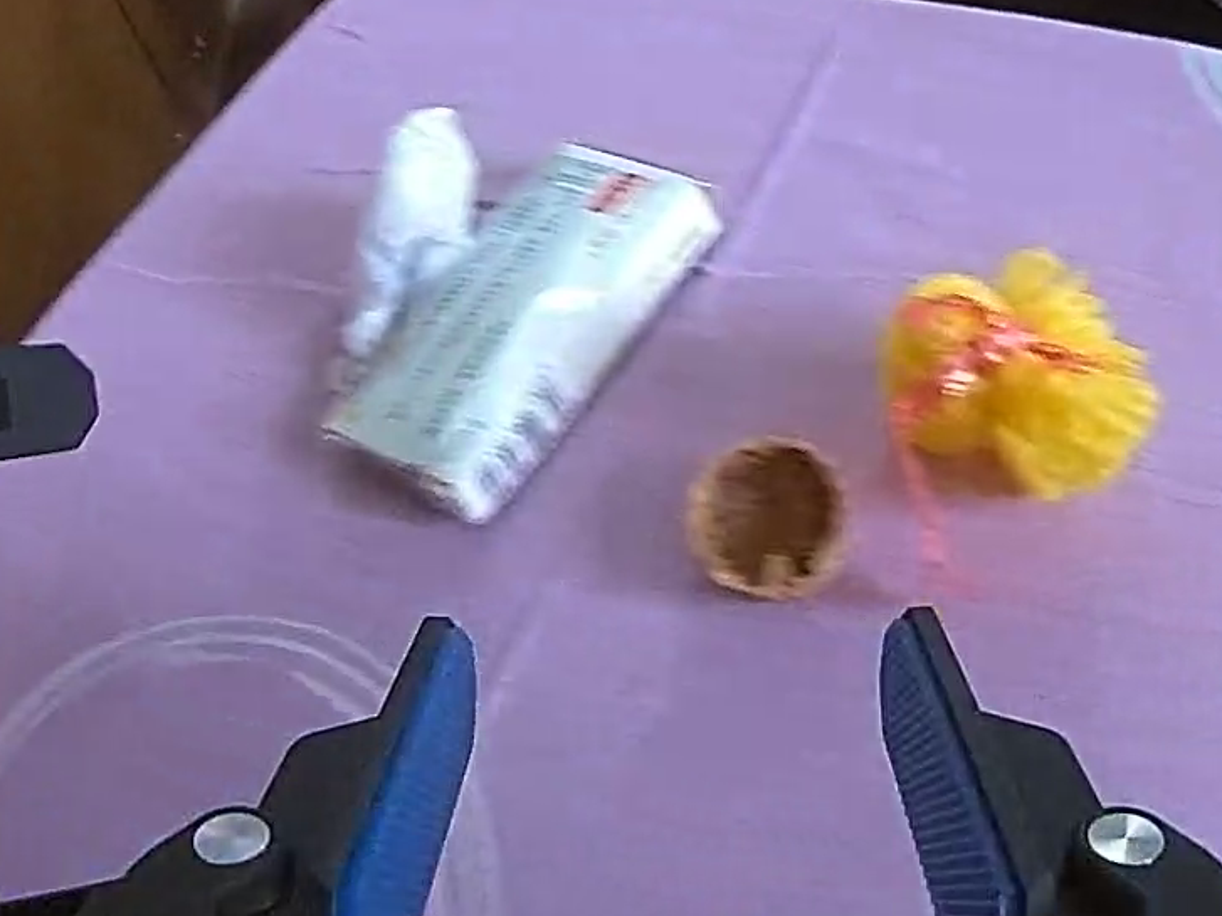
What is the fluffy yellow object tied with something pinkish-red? It looks like a soft yellow bundle or pom-pom, tied around its middle.
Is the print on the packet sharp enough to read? No, it's too blurry
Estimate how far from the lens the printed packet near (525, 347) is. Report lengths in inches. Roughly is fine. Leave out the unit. 9
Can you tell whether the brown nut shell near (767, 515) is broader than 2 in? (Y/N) N.
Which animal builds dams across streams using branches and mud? The beaver
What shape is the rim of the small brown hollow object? Its rim is roughly round.
